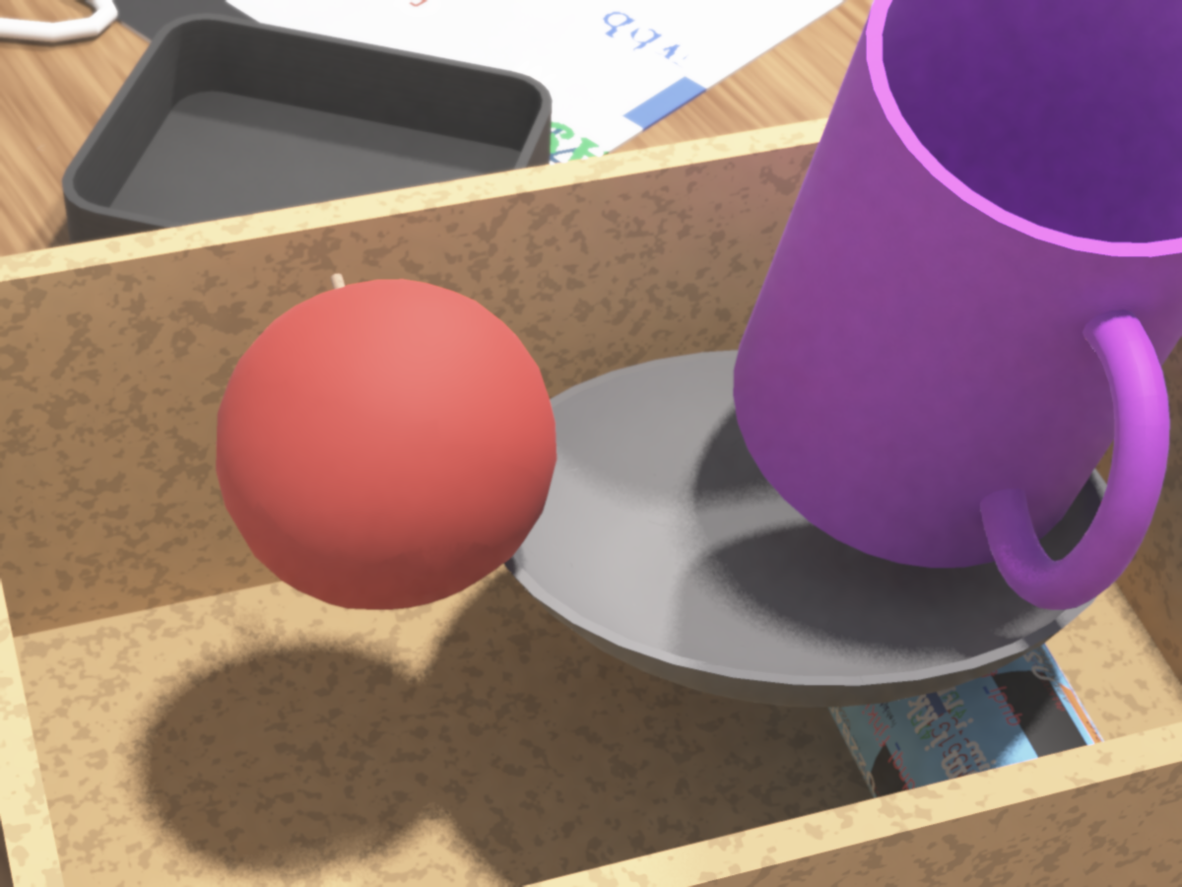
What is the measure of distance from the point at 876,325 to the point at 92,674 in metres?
0.235

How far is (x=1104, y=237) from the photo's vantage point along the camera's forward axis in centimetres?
52.1

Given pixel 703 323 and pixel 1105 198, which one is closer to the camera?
pixel 1105 198

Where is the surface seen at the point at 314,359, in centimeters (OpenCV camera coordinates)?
(-5.4, -1.6, 46.0)

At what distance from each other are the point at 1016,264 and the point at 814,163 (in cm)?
6.2

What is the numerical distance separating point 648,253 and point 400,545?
141 mm

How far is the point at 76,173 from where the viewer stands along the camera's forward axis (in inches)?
26.89

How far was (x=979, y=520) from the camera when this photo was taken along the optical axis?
19.75 inches

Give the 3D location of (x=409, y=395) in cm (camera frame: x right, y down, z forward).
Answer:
(-3.5, -0.9, 45.6)

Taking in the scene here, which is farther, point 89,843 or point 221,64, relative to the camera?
point 221,64

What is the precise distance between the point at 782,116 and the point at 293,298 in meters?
0.270

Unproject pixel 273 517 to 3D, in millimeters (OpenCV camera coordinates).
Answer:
(-63, 15, 464)

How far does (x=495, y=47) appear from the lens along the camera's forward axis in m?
0.788

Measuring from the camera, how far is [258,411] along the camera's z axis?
463mm

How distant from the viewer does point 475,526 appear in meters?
0.466

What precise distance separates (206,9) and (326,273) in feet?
0.921

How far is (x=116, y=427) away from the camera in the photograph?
55.8 cm

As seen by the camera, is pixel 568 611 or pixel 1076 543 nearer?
pixel 568 611

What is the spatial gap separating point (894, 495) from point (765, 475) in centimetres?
3.6

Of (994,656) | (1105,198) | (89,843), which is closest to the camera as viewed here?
(994,656)

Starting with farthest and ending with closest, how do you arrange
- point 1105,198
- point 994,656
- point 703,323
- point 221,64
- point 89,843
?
point 221,64 > point 703,323 > point 89,843 > point 1105,198 > point 994,656

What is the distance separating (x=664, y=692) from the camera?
59.4cm

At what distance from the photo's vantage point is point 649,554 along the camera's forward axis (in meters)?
0.550
